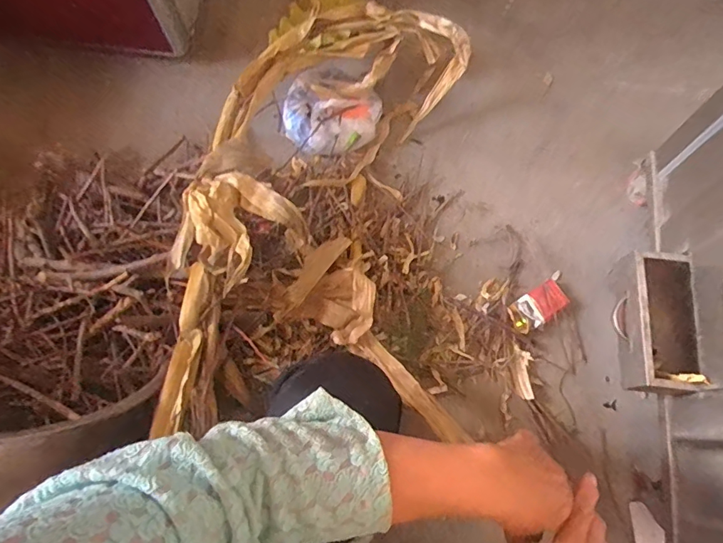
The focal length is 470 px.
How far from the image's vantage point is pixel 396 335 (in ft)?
2.809

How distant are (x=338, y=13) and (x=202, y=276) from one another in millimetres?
580

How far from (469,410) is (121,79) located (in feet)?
3.232

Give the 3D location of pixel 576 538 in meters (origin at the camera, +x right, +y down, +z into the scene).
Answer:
(0.181, 0.225, 0.393)

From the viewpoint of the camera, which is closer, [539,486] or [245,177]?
[539,486]

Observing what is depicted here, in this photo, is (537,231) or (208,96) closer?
(537,231)

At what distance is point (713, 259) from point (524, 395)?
35.2 centimetres

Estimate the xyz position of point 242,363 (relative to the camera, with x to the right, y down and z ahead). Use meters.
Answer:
(-0.207, 0.159, 0.810)

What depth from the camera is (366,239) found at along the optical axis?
88.6cm

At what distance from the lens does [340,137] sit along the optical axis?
36.67 inches

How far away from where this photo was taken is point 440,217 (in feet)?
3.046

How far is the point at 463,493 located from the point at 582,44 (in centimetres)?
107.3

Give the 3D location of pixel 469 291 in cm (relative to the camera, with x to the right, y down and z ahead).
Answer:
(20.4, 3.7, 88.2)

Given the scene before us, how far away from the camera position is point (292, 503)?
331 millimetres

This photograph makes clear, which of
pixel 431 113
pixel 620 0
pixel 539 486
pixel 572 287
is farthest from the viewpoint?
pixel 620 0

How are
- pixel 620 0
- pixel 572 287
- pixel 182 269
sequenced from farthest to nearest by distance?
pixel 620 0 → pixel 572 287 → pixel 182 269

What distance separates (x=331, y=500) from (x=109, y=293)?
0.542 meters

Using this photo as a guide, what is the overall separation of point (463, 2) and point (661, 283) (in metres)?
0.774

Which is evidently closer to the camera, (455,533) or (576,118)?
(455,533)

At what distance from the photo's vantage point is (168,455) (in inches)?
11.87

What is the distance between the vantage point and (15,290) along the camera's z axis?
72.5cm

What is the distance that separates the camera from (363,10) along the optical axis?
0.918 metres

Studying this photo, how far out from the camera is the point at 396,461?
35.1 cm
